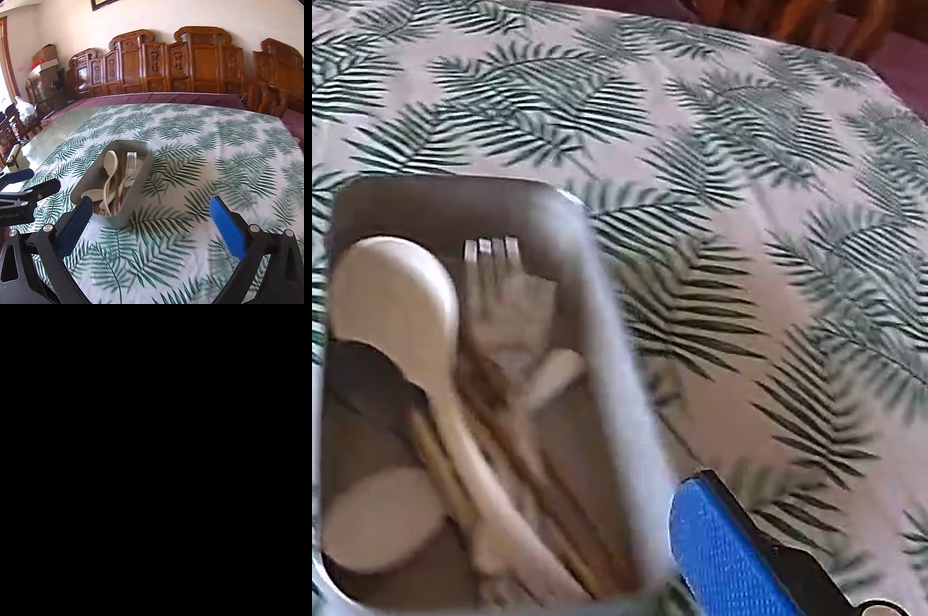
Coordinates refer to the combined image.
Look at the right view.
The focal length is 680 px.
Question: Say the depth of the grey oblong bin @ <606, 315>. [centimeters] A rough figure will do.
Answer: 29 cm.

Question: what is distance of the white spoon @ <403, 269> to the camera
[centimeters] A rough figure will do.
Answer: 27 cm.

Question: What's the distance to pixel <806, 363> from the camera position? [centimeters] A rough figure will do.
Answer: 38 cm.

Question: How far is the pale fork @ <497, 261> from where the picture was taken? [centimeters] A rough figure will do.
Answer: 30 cm.

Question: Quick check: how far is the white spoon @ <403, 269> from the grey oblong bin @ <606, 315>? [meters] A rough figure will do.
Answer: 0.09 m.

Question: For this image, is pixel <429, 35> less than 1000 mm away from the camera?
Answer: Yes.

